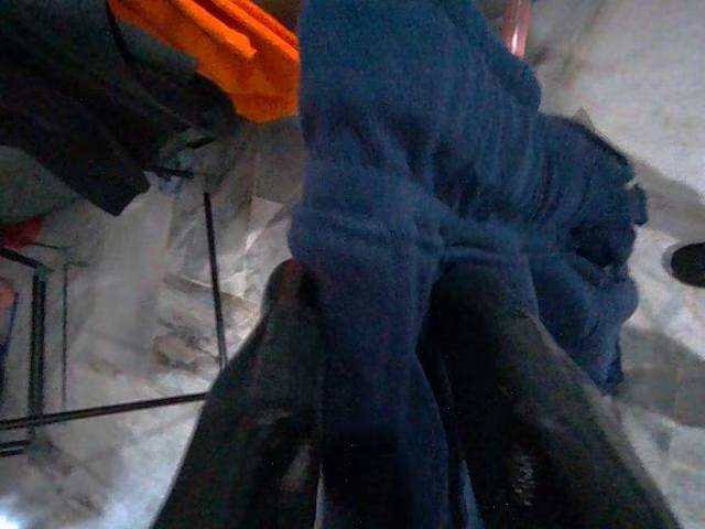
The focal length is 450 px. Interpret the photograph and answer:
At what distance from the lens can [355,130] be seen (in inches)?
2.98

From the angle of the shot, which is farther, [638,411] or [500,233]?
[638,411]

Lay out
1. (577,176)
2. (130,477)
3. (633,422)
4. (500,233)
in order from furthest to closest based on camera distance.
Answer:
(130,477) > (633,422) > (577,176) > (500,233)

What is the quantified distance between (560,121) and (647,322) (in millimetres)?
670

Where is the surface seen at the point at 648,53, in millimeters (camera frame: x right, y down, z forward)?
(492, -359, 755)

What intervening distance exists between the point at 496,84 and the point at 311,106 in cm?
4.9

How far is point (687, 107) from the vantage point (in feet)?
2.330

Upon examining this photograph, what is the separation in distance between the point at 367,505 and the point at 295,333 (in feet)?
0.112

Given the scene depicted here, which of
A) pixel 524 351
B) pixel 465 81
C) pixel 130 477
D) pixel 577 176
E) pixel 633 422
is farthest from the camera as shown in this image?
pixel 130 477

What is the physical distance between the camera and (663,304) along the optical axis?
66.4cm

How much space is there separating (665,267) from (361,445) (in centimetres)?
75.8

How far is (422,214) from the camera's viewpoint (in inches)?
3.31

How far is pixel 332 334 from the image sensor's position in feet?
0.244

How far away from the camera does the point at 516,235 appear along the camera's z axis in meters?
0.115

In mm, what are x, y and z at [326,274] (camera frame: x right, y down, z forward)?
(-5, 2, 73)

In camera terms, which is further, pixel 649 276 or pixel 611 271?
pixel 649 276

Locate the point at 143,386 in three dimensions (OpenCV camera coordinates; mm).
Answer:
(-550, 311, 1150)

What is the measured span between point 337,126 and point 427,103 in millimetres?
17

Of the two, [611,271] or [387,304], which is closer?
[387,304]

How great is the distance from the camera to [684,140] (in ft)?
2.304

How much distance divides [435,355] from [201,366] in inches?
42.47

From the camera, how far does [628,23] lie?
778 mm

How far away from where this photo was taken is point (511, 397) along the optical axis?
62 millimetres
